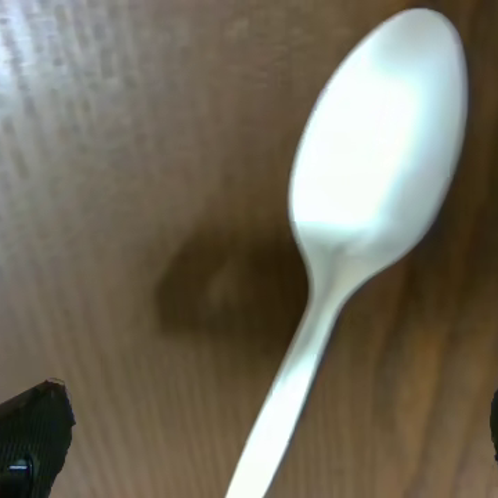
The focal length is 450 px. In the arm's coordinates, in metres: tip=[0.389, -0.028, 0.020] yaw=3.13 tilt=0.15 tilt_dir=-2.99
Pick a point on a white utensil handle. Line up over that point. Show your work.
White utensil handle: pixel (287, 399)
Spot straight below the gripper: (255, 325)
Offset right in the picture ≈ 0.009 m
Offset up in the picture ≈ -0.026 m
Picture right, in the arm's axes = (cos(yaw), sin(yaw)) = (cos(3.13), sin(3.13)) = (-1.000, 0.012)
Picture up, in the arm's axes = (-sin(yaw), cos(yaw)) = (-0.012, -1.000)
Move = offset right * picture right + offset up * picture up = 0.009 * (-1.000, 0.012) + (-0.026) * (-0.012, -1.000) = (-0.009, 0.026) m
Goal = tip + move = (0.389, -0.028) + (-0.009, 0.026) = (0.380, -0.002) m
Length of the move = sqrt((-0.009)^2 + 0.026^2) = 0.028 m
Already lined up (within 0.02 m)? 0.028 >= 0.02, so no
